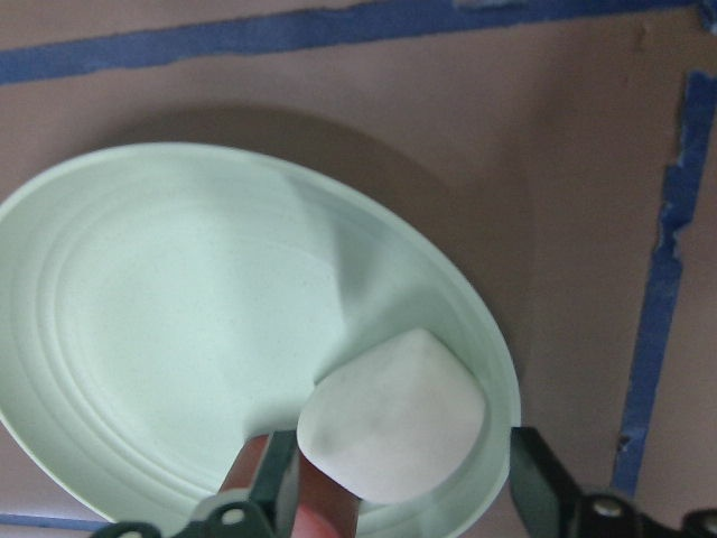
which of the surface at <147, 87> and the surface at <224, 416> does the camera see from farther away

The surface at <224, 416> is further away.

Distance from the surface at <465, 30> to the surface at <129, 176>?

~0.106 m

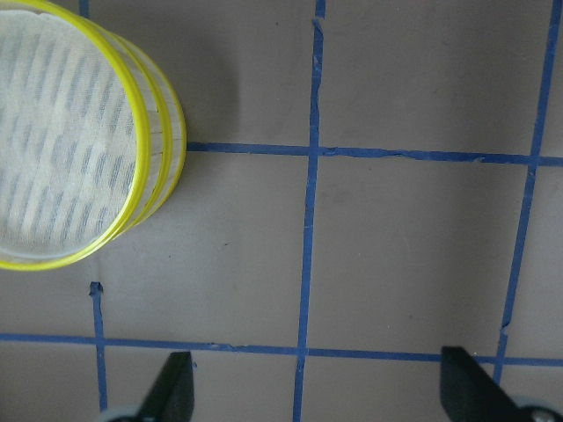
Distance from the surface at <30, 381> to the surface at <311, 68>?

~0.509 m

